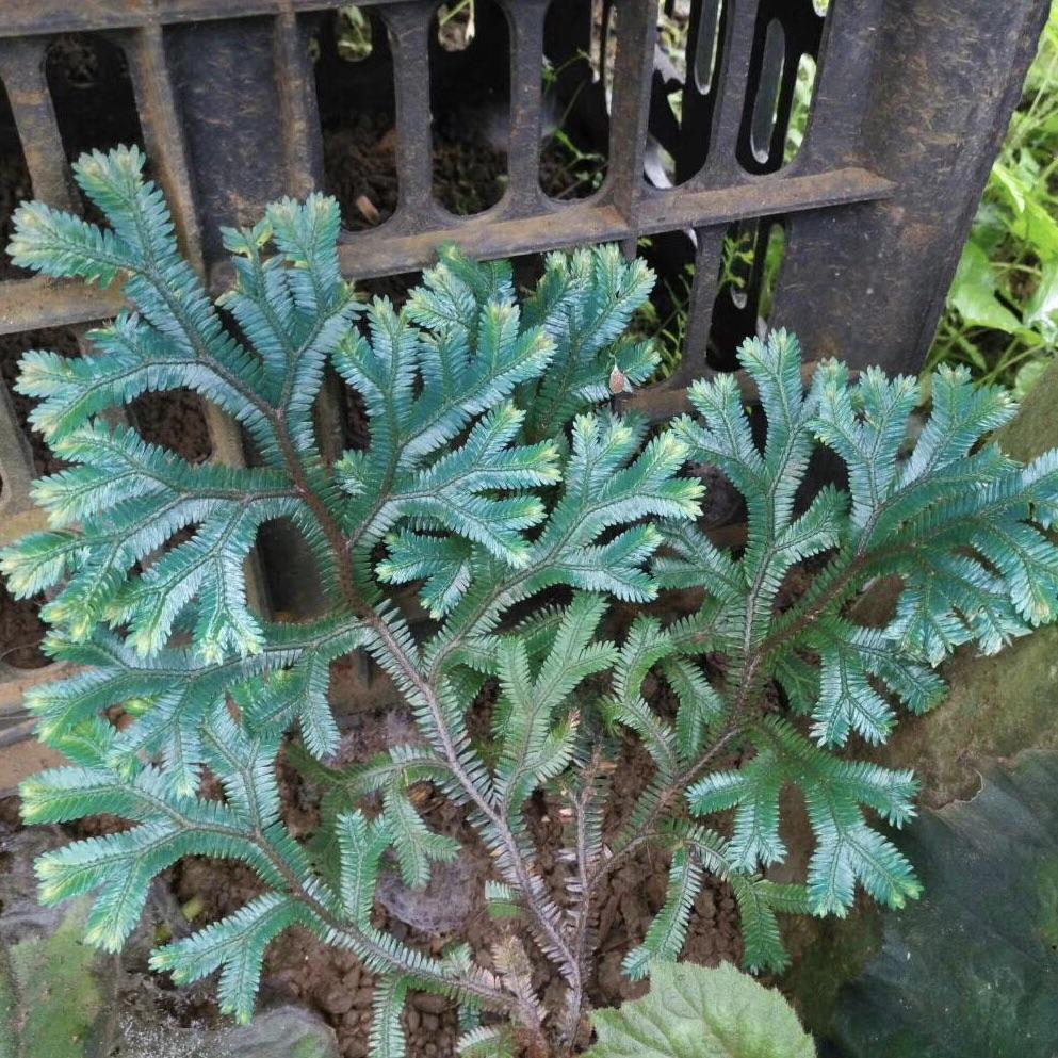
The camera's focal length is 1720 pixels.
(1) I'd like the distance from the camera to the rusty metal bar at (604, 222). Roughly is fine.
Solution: The rusty metal bar at (604, 222) appears at a camera distance of 53 cm.
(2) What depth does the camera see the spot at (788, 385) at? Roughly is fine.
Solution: The distance from the camera to the spot at (788, 385) is 53 cm.
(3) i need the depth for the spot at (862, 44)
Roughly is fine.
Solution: In camera coordinates, the spot at (862, 44) has a depth of 54 cm.
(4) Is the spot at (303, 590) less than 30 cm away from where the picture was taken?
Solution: no
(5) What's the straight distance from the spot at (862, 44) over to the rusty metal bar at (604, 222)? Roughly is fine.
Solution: Measured point to point, the spot at (862, 44) and the rusty metal bar at (604, 222) are 10 cm apart.
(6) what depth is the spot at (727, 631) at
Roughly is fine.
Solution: In this image, the depth of the spot at (727, 631) is roughly 55 cm.
